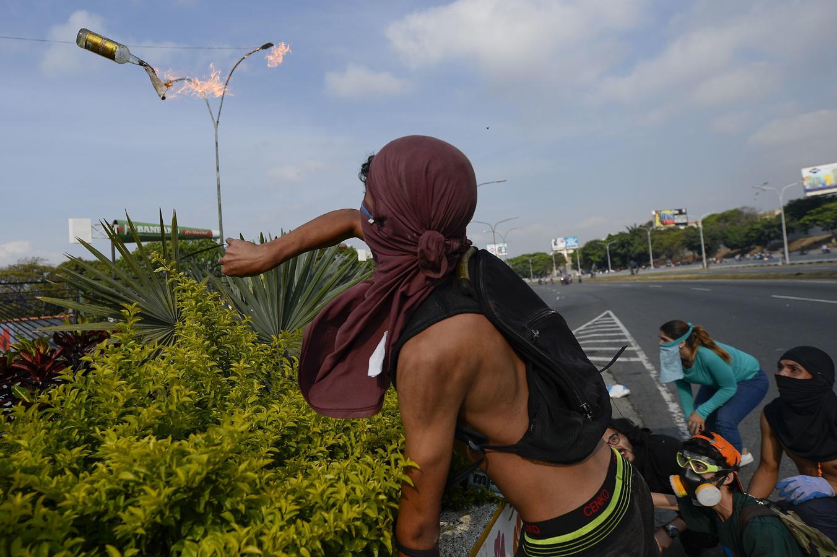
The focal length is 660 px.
The spiky agave plant at pixel [247, 294] is how far from the camera?
1: 2.3 m
2: 3.8 m
1
